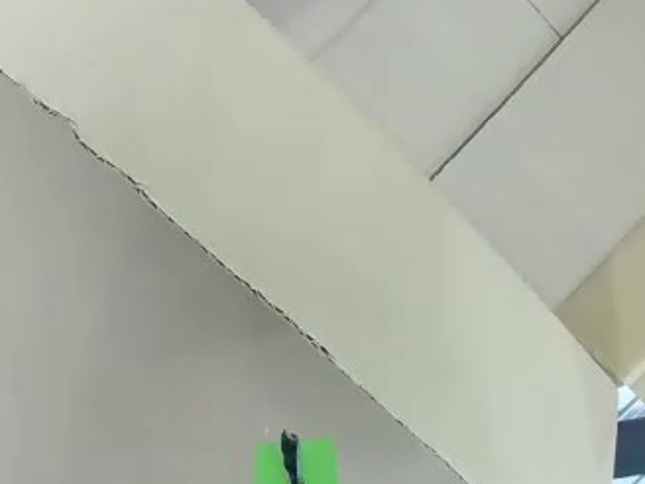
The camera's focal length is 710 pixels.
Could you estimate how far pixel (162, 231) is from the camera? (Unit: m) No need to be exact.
That's 0.41 m.
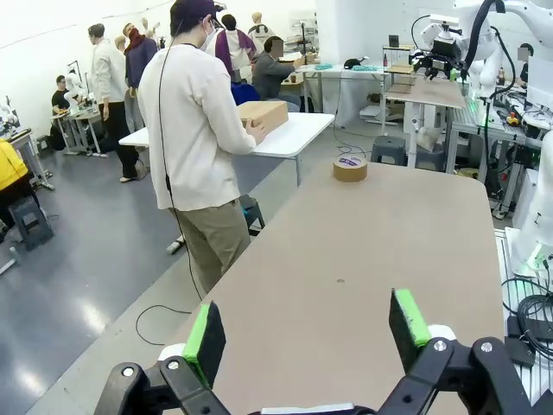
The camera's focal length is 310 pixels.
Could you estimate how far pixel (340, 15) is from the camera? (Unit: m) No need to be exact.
That's 3.28 m.
